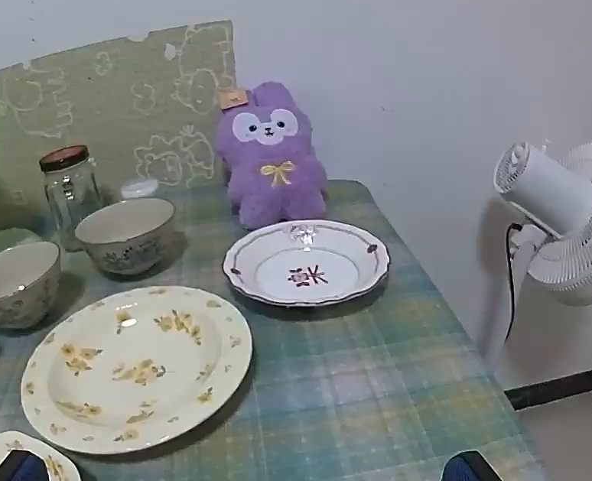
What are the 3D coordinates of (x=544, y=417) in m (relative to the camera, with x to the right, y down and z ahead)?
(0.723, 0.464, 1.139)

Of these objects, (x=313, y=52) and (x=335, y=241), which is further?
(x=313, y=52)

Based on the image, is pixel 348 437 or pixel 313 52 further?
pixel 313 52

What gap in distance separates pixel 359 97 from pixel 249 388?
51.9 centimetres

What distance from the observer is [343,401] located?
0.35m

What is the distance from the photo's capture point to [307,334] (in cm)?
43.0

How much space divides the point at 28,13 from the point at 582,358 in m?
1.49

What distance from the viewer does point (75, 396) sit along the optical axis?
0.35 meters

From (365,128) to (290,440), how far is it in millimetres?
554

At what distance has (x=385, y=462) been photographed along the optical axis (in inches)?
11.82

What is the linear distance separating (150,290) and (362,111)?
18.17 inches

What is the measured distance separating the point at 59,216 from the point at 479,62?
2.294 feet

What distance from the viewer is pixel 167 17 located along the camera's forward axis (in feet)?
2.05

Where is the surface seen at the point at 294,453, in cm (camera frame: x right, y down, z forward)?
(0.1, 15.0, 31.1)

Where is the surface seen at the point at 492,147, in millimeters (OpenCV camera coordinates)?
(357, -179, 797)

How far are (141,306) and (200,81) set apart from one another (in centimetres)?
39.0

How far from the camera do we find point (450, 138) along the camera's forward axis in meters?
0.78

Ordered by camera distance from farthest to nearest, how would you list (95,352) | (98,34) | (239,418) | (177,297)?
(98,34) > (177,297) > (95,352) > (239,418)

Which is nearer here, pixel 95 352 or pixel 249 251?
pixel 95 352

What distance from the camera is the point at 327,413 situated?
1.129 ft

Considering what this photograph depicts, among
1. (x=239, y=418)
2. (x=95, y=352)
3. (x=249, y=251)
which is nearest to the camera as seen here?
(x=239, y=418)

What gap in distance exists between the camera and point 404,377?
1.229 feet

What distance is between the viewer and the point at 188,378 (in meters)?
0.37
